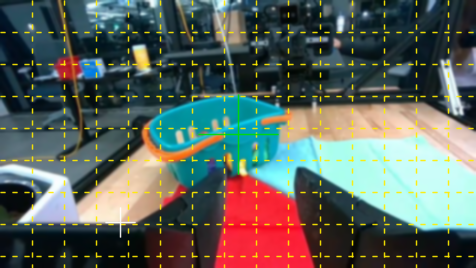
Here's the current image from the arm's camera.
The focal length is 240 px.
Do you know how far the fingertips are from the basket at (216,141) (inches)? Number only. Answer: 9.1
